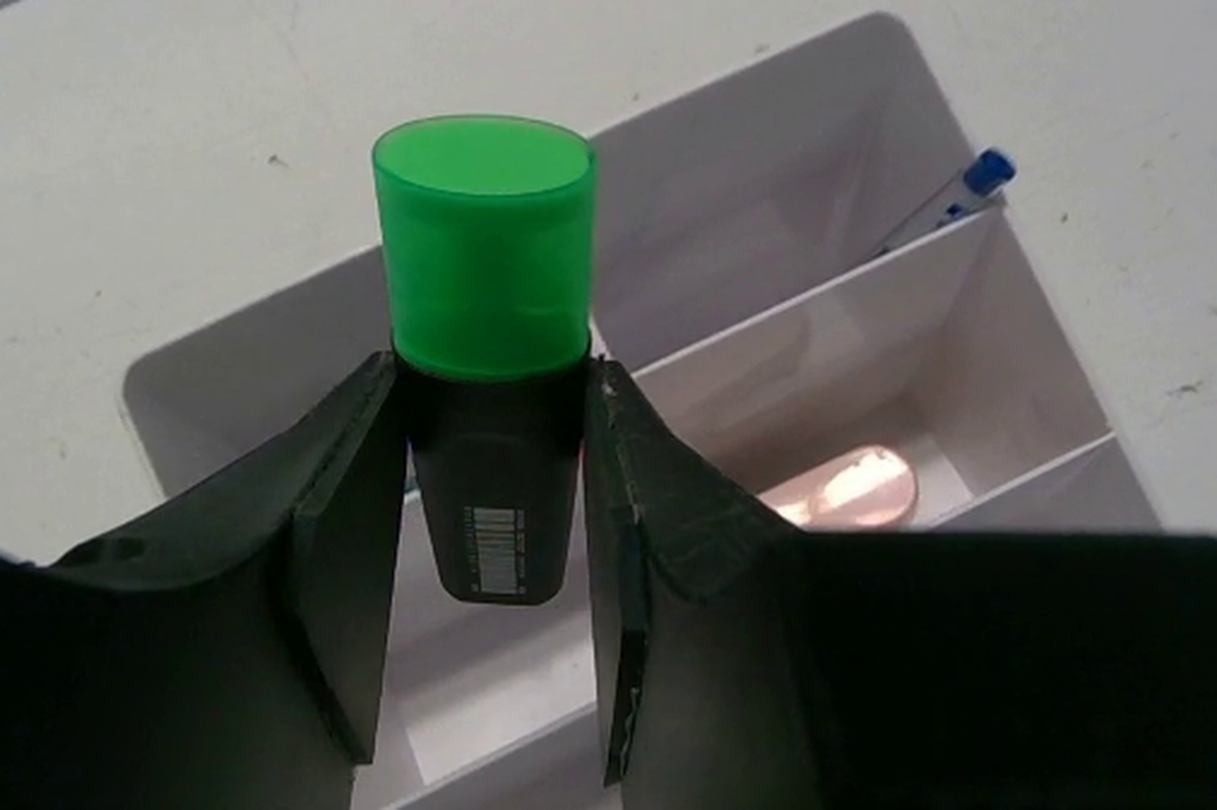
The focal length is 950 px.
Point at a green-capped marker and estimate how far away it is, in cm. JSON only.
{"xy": [487, 198], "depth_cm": 11.7}
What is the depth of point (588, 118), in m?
0.379
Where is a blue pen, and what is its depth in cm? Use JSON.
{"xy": [972, 186], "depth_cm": 20.1}
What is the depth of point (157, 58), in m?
0.437
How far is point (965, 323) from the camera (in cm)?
24.2
